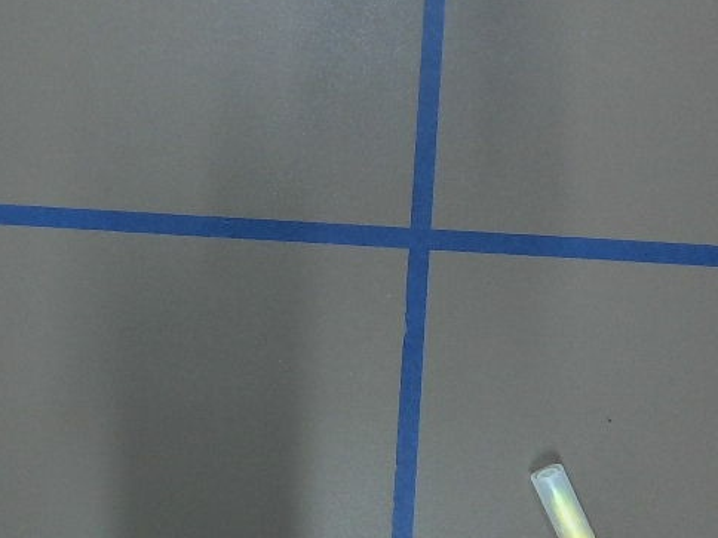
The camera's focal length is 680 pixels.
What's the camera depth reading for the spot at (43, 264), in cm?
The depth is 32.7 cm.
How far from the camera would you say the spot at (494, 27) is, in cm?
Roughly 33.1 cm.
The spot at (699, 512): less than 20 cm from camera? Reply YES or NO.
NO
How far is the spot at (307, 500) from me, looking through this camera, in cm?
Depth: 32.5 cm.
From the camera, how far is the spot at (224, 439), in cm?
It's roughly 32.6 cm from the lens.
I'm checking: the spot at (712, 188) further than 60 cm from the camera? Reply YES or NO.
NO
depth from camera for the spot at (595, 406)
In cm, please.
Its depth is about 32.7 cm.
